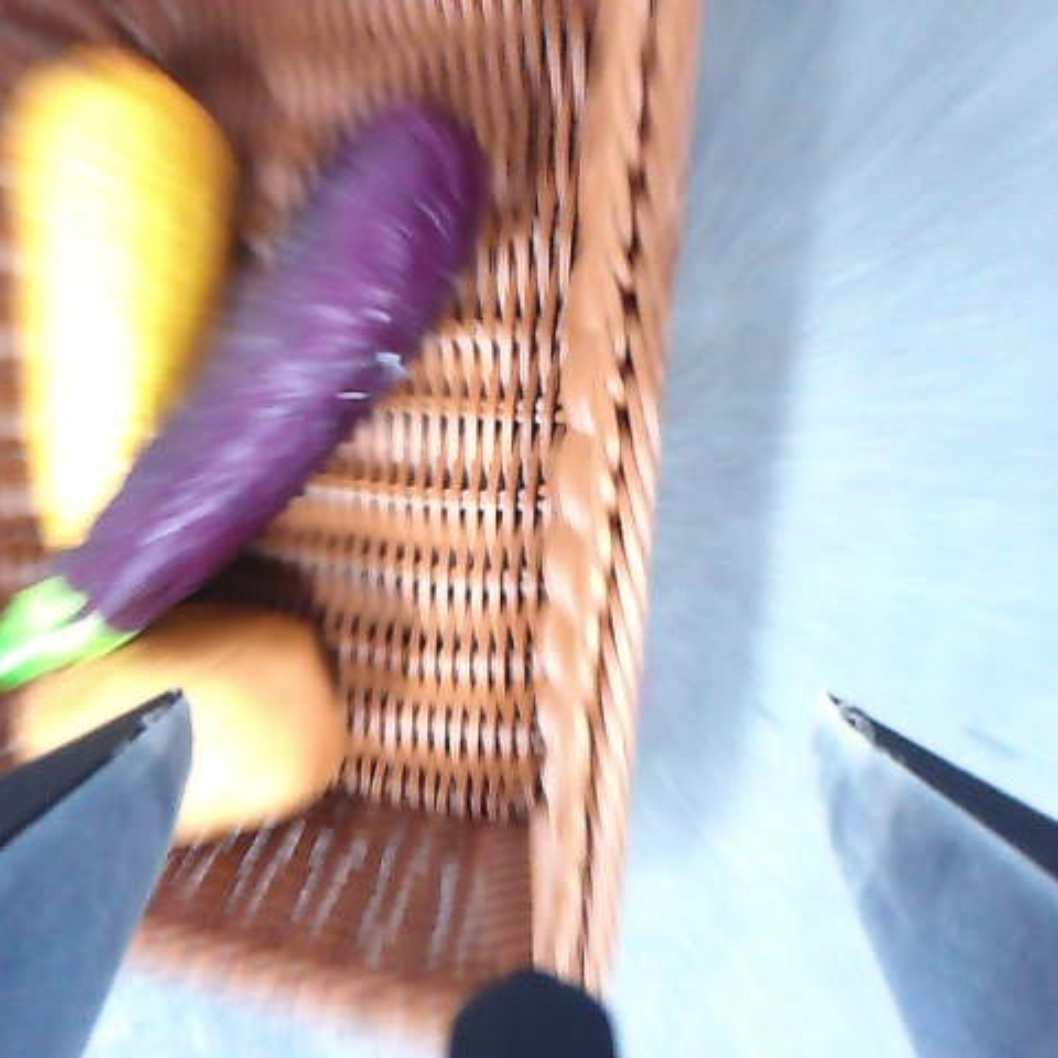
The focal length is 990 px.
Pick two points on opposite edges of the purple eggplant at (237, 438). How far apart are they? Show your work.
Real span: about 15.3 cm
Edge pixels: (70, 661), (467, 132)
Apparent span = sqrt((467 - 70)^2 + (661 - 132)^2) = 661 px
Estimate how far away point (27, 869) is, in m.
0.073
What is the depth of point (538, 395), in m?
0.251
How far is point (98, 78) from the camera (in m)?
0.220
